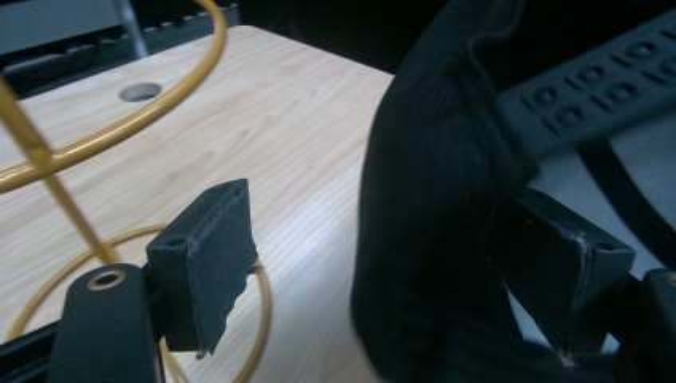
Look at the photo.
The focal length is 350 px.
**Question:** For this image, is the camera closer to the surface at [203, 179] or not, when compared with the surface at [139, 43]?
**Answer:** Yep

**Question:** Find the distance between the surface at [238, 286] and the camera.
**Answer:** Around 9.3 cm

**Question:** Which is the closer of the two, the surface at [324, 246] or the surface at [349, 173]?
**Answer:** The surface at [324, 246]

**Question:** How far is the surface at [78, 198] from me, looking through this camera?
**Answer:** Around 29.8 cm

